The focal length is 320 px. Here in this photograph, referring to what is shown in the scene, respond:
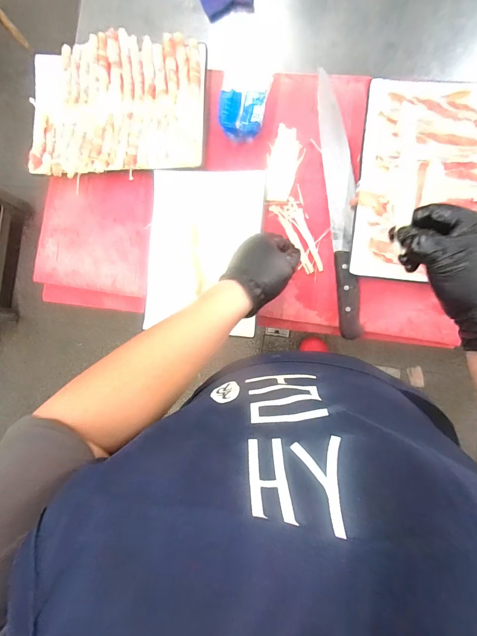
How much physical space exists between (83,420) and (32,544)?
0.125 meters

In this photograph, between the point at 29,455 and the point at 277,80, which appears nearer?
the point at 29,455

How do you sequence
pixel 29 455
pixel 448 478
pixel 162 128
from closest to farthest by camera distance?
pixel 448 478 < pixel 29 455 < pixel 162 128

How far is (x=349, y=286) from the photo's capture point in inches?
18.30

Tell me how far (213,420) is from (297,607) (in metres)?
0.148

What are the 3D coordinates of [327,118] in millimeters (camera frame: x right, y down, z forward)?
(140, -314, 498)

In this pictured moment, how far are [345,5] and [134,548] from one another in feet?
2.624

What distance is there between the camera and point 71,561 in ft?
0.518

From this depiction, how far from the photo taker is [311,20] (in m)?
0.560

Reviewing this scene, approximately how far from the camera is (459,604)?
15.5cm

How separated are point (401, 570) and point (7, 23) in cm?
192.8

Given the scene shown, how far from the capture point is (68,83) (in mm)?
522

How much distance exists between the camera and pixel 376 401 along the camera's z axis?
0.959 ft

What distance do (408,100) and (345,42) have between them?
7.17 inches

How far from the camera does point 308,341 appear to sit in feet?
4.145

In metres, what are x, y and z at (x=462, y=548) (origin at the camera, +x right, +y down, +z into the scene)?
(0.122, 0.126, 0.173)

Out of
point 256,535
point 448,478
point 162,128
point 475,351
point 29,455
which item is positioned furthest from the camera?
point 162,128

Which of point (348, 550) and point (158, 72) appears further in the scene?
point (158, 72)

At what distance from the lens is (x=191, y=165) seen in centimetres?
51.1

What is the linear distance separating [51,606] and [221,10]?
32.18 inches

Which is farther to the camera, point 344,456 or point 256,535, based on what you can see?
point 344,456

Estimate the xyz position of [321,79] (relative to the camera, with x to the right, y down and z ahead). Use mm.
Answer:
(134, -384, 510)

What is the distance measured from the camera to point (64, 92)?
521 millimetres
